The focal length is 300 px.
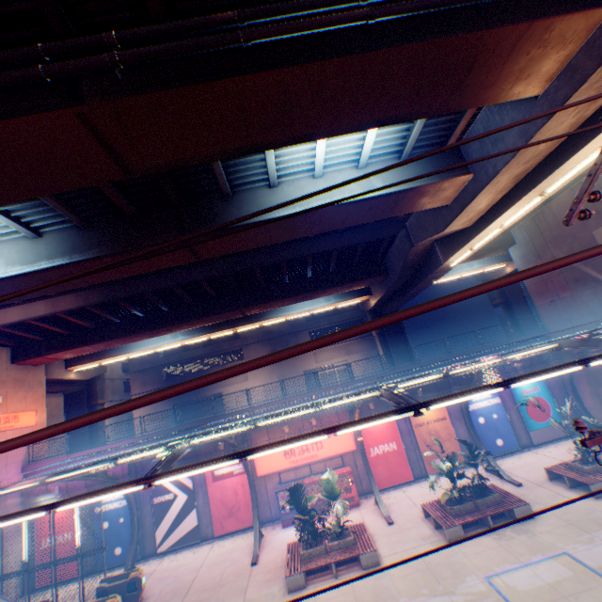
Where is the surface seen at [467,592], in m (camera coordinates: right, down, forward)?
(5.55, 9.68, 10.01)

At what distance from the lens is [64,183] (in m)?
7.40

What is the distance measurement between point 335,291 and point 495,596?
17.5 meters

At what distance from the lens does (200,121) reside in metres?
6.71

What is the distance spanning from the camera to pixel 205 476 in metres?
19.6

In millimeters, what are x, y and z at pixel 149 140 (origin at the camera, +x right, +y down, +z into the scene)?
(-3452, -3644, 6840)

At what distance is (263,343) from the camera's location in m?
42.5

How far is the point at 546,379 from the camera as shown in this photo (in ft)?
69.9

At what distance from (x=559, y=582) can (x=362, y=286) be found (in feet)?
59.1

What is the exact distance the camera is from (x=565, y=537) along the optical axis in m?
11.3

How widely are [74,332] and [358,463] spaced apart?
21602mm

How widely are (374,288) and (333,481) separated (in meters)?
16.3

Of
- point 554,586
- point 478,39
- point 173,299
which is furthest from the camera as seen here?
point 173,299

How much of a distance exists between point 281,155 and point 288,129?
317 centimetres

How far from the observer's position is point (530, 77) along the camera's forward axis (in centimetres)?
783

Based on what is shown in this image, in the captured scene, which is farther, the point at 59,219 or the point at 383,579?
the point at 383,579

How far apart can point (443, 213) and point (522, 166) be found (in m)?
3.84

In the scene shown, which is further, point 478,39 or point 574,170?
point 574,170

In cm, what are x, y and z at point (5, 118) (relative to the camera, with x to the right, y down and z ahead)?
(-558, -343, 568)

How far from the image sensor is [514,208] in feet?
40.2

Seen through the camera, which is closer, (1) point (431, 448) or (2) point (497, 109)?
(2) point (497, 109)

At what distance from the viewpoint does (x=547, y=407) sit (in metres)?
20.7

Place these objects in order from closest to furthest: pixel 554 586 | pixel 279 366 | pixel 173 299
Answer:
pixel 554 586
pixel 173 299
pixel 279 366
